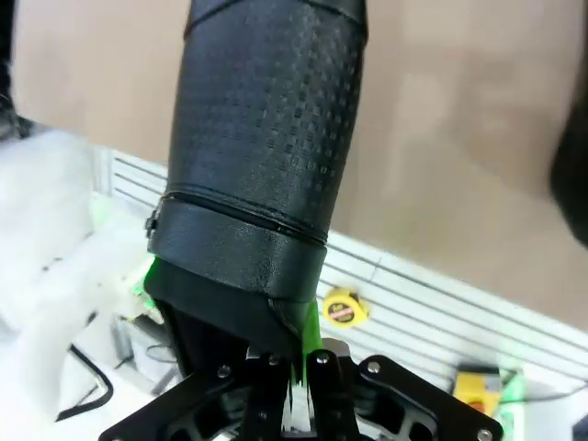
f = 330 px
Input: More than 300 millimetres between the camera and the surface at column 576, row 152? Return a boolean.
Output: False
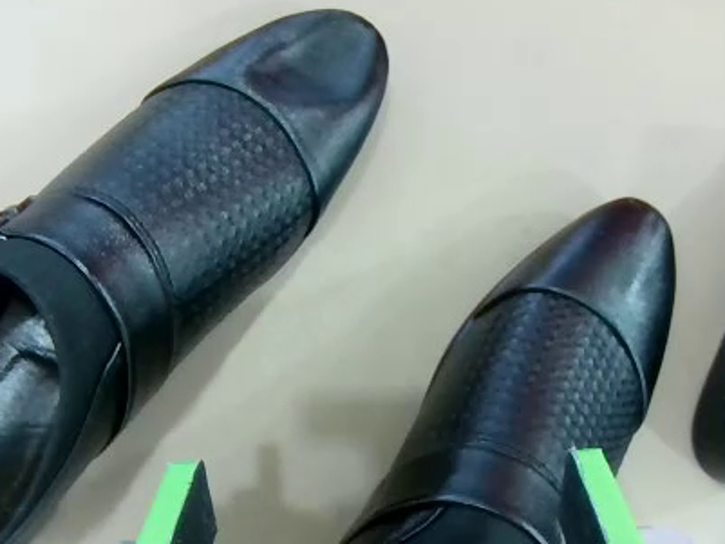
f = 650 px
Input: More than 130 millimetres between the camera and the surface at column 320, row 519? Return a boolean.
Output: True
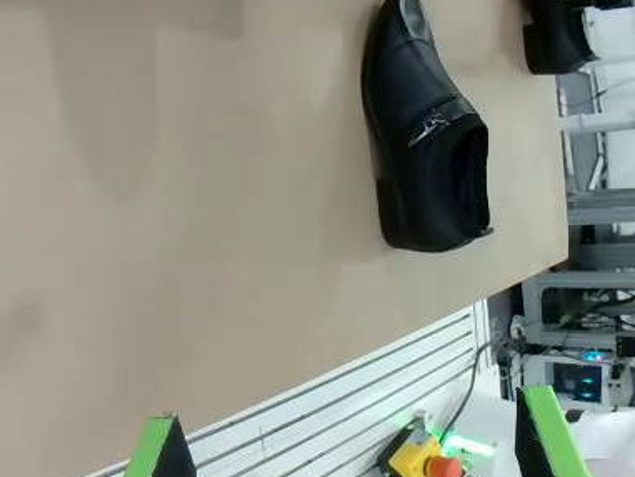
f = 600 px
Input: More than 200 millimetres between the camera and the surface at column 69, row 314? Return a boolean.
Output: True
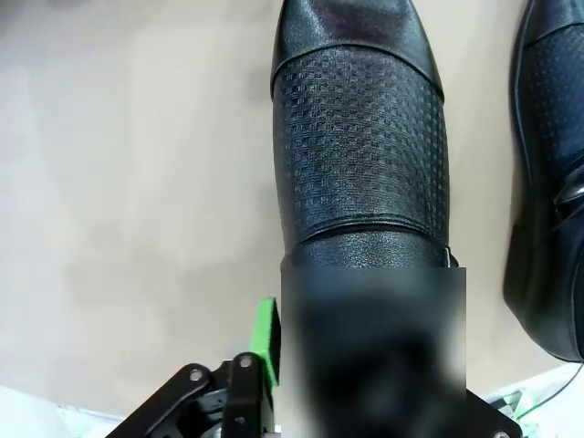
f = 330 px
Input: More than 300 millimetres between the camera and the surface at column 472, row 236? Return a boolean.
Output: False
